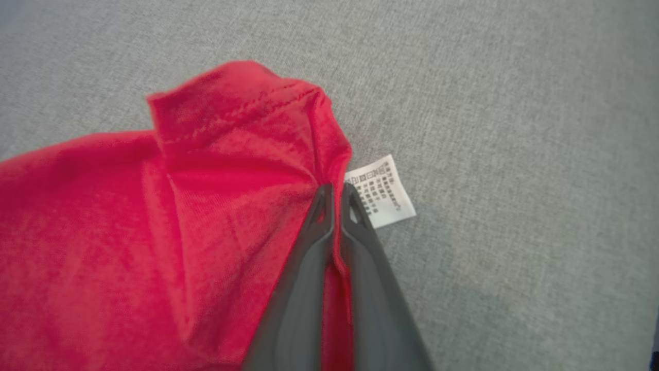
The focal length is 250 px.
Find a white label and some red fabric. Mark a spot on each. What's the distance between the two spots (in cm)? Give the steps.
White label: pixel (374, 178), depth: about 10.2 cm
Red fabric: pixel (152, 217), depth: about 10.5 cm
Offset across the image: about 9.5 cm
Depth offset = 10.5 - 10.2 = 0.3 cm
Straight-line distance = sqrt(offset across the image^2 + depth offset^2) = sqrt(9.5^2 + 0.3^2) = 9.5 cm
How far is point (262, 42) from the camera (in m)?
0.124
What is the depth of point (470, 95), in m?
0.112
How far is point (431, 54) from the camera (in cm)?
11.8
